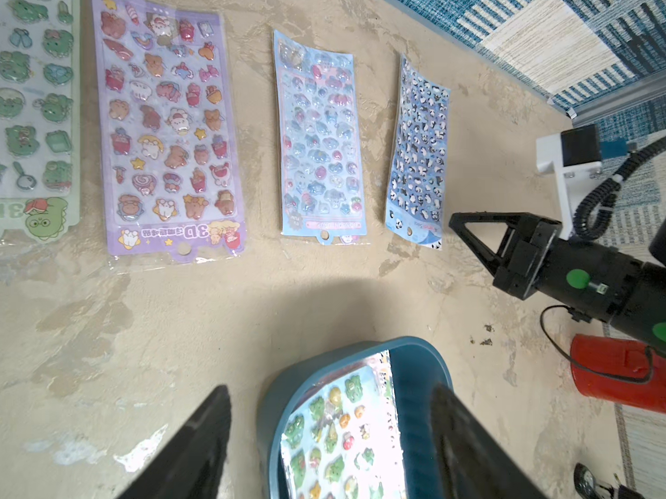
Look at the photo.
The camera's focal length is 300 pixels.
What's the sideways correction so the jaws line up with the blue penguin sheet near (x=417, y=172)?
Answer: About 4.0 in to the right.
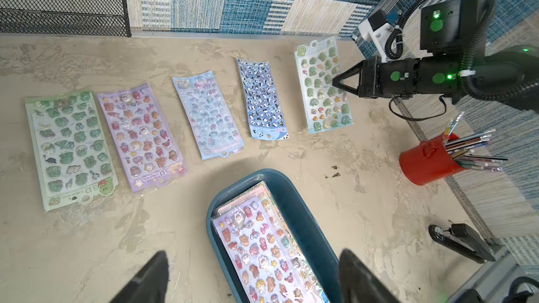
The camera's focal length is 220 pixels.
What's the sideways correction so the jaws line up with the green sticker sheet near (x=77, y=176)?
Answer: About 10.9 in to the left.
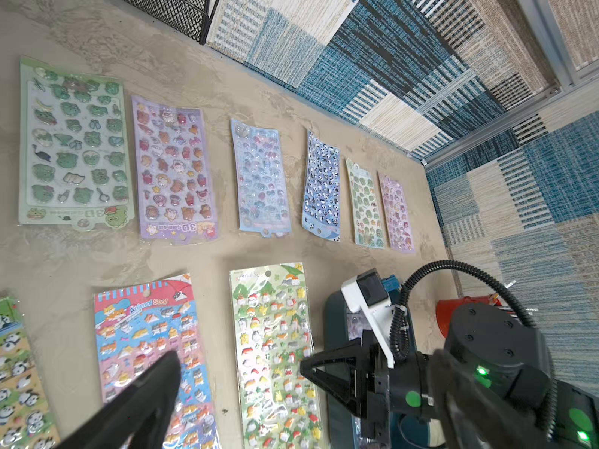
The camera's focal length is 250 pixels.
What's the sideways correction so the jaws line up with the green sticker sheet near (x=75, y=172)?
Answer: About 10.3 in to the left.
